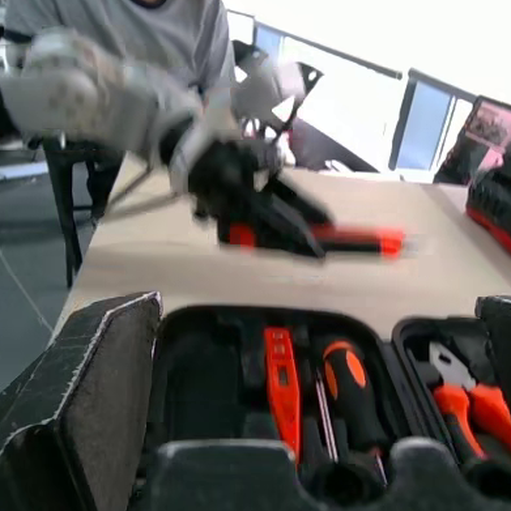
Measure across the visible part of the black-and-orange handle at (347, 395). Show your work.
Physical size ≈ 2.5 cm
Endpoints: (330, 401), (373, 388)
Size in pixels = √((373 − 330)² + (401 − 388)²) = 45 px
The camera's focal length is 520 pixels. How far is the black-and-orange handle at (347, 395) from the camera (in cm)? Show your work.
Distance = focal length × physical size ÷ size in pixels = 520 × 2.5 ÷ 45 = 28.9 cm
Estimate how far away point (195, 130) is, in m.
0.330
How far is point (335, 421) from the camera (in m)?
0.271
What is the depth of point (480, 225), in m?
0.639
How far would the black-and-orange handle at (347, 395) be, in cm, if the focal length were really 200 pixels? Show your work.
Distance = focal length × physical size ÷ size in pixels = 200 × 2.5 ÷ 45 = 11.1 cm
